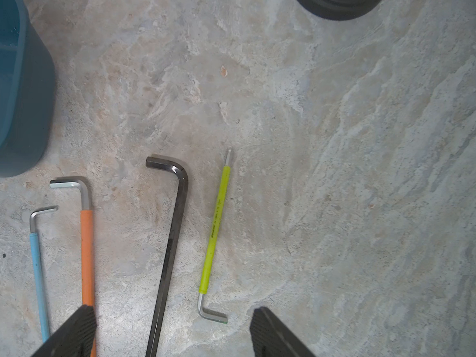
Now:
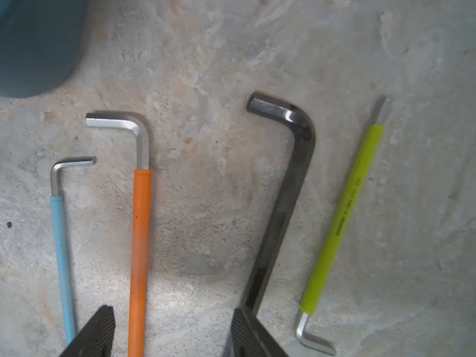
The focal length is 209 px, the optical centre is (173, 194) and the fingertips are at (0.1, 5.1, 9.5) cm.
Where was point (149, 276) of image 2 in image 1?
[96, 280]
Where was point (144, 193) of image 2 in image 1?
[87, 225]
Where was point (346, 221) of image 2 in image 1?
[217, 228]
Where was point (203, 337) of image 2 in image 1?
[136, 321]
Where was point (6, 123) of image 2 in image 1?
[3, 192]
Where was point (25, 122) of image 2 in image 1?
[14, 189]
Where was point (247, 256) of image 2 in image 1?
[159, 259]
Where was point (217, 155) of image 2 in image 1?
[133, 195]
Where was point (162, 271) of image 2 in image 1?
[104, 275]
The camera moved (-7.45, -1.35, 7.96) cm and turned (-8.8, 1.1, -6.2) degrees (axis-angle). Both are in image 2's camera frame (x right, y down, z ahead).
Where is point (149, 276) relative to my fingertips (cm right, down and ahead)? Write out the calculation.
Match in image 1: (96, 280)
Lens distortion: small
With the camera's turn undone = (96, 280) rotated by (8.8, -1.1, 6.2) degrees = (88, 236)
Parallax in x = 88 - 149 = -61 px
Pixels from centre = 88 - 173 = -85 px
Depth = (focal length * move right - pixels from centre * move ahead) / parallax = (209 * (-7.45) - (-85) * 7.96) / (-61) = (-1557.05 - (-676.6)) / (-61) = -880.45 / (-61) = 14.4 cm
Right of the camera ≈ -1.6 cm
Down from the camera ≈ 5.3 cm
From the fingertips = (right, down, depth) - fingertips = (-1.6, 5.3, 14.4) - (0.1, 5.1, 9.5) = (-1.7, 0.2, 4.9) cm
Between the fingers? no
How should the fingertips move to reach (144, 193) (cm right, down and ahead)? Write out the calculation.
Match in image 1: (87, 225)
Lens distortion: small
With the camera's turn undone = (87, 225) rotated by (8.8, -1.1, 6.2) degrees = (82, 183)
Parallax in x = 82 - 144 = -62 px
Pixels from centre = 82 - 173 = -91 px
Depth = (focal length * move right - pixels from centre * move ahead) / parallax = (209 * (-7.45) - (-91) * 7.96) / (-62) = (-1557.05 - (-724.36)) / (-62) = -832.69 / (-62) = 13.4 cm
Right of the camera = (x - centre x) * depth / focal length = (144 - 173) * 13.4 / 209 = -1.9 cm
Down from the camera = (y - centre y) * depth / focal length = (193 - 194) * 13.4 / 209 = -0.1 cm
From the fingertips = (right, down, depth) - fingertips = (-1.9, -0.1, 13.4) - (0.1, 5.1, 9.5) = (-2.0, -5.2, 3.9) cm
Between the fingers? no
